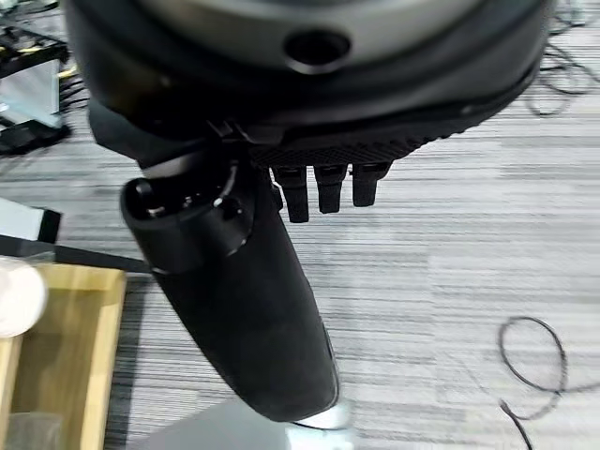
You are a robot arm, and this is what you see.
Point (530,413) is how far from the camera? (Unit: cm) Leave out the unit.
Answer: 47.6
What distance is point (194,257) from the camera at? (Unit: cm) Leave out the unit.
Answer: 6.1
What's the camera's distance to point (431,275)? (Unit: cm) Leave out the unit.
Answer: 54.3
Who's closer to the camera, point (481,287) or point (259,171)?
Answer: point (259,171)
depth from camera for point (116,95)
(Unit: cm) Leave out the unit.
Answer: 5.0
How far into the scene is point (247,356), counting from the camera? (Unit: cm) Leave out the unit.
Answer: 7.9
